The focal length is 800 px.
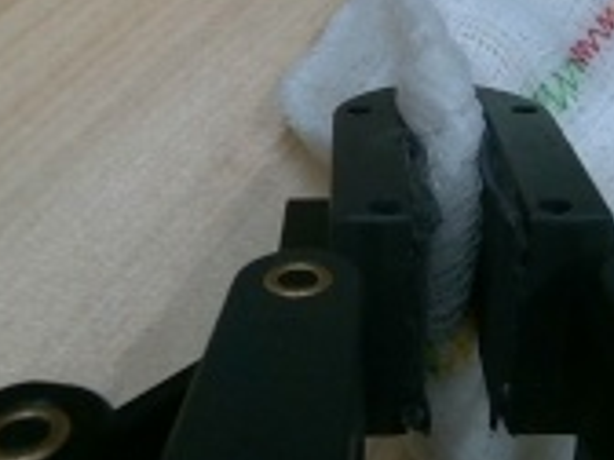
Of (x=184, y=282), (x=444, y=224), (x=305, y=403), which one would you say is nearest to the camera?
(x=305, y=403)

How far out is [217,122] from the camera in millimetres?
120

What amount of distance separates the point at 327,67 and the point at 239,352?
2.18 inches

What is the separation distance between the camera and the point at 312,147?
113 millimetres

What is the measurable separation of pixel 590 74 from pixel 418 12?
0.025 m

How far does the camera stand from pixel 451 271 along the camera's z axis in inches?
3.58

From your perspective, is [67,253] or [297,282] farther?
[67,253]

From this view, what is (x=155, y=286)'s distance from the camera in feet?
0.364

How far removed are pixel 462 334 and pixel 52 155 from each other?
0.212 ft

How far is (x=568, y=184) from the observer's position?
0.078 meters

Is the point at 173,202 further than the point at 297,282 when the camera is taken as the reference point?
Yes

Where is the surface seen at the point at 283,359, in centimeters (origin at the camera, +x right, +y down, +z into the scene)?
(-0.2, 1.0, 6.4)

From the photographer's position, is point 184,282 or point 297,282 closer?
point 297,282

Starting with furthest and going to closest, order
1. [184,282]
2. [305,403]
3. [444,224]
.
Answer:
[184,282] > [444,224] > [305,403]

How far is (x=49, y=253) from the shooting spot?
11.3 cm

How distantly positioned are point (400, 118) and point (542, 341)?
3.2 centimetres

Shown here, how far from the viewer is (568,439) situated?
85 millimetres

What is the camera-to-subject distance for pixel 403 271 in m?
0.077

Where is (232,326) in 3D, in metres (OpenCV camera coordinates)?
(-0.006, 0.008, 0.068)

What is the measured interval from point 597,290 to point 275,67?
6.9 cm

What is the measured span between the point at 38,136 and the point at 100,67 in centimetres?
1.4

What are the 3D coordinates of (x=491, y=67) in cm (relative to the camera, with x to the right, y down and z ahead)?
(2.4, -2.1, 10.1)

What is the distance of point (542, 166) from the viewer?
8.1 cm
